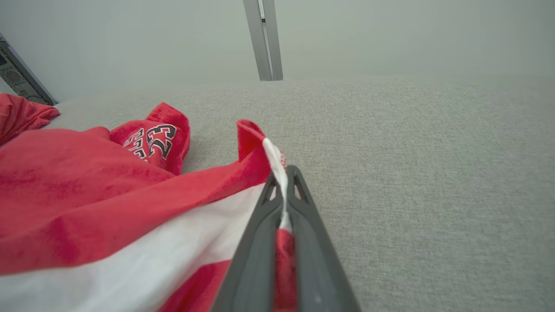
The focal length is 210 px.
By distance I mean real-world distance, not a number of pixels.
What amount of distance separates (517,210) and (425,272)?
0.086 meters

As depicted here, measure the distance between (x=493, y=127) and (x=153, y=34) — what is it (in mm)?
812

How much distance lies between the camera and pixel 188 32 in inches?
24.44

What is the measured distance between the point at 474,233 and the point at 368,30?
0.551 m

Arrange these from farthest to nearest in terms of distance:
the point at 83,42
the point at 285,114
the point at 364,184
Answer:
the point at 83,42, the point at 285,114, the point at 364,184

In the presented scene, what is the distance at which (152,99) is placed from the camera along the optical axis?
1.202 feet

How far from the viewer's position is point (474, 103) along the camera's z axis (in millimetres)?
239

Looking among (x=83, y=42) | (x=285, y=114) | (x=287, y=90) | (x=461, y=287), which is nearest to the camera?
(x=461, y=287)

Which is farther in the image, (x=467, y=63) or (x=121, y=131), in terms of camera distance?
(x=467, y=63)

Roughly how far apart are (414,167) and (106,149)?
0.841ft

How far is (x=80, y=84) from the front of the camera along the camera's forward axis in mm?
827

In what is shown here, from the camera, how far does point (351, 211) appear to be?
159mm

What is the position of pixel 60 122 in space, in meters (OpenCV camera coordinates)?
(-0.379, -0.058, 0.361)

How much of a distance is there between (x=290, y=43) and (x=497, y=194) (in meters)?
0.570

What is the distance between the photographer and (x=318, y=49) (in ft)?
1.934

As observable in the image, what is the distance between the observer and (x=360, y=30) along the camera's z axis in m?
0.539

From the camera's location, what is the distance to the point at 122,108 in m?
0.357

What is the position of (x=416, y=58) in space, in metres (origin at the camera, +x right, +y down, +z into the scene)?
(0.365, -0.255, 0.555)

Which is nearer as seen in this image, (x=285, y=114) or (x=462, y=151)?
(x=462, y=151)

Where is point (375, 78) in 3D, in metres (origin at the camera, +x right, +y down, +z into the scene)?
(0.149, -0.116, 0.323)

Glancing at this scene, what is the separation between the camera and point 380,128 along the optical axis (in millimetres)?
222

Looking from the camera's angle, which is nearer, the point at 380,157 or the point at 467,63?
the point at 380,157

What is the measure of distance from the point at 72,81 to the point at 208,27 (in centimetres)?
66.5
